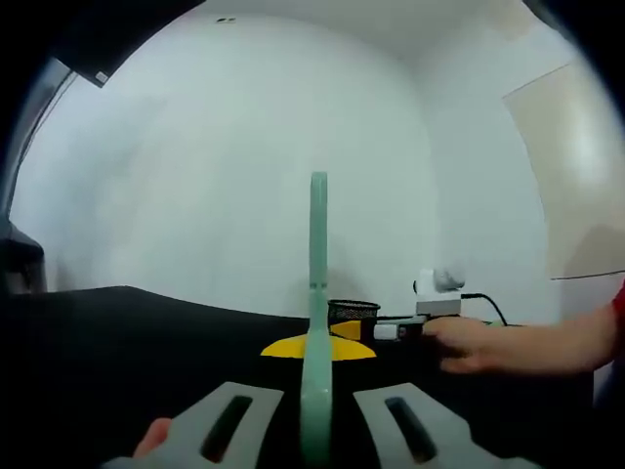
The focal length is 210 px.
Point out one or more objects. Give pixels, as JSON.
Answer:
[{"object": "tabletop", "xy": [117, 342]}, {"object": "handle", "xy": [318, 293]}, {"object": "mesh cup", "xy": [353, 313]}]

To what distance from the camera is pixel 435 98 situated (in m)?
0.84

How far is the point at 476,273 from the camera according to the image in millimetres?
622

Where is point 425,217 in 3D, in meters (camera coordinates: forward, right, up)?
(0.815, 0.462, 0.101)

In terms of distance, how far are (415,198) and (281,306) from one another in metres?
0.68

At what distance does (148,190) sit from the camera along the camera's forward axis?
0.47 m

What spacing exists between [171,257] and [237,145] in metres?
0.41

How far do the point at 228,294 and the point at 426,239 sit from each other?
0.79 metres

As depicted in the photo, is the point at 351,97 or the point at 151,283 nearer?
the point at 151,283

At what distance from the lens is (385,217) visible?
29.07 inches

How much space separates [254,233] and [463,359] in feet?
1.88

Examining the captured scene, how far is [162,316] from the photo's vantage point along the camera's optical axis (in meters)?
0.31

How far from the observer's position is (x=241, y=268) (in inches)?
22.10

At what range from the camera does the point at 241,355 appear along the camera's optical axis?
253 mm

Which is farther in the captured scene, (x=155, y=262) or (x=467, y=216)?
(x=467, y=216)

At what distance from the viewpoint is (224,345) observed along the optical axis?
0.886ft

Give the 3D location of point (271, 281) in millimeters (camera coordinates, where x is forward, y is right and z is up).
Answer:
(586, -140, -121)

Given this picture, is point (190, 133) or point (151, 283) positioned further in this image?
point (190, 133)
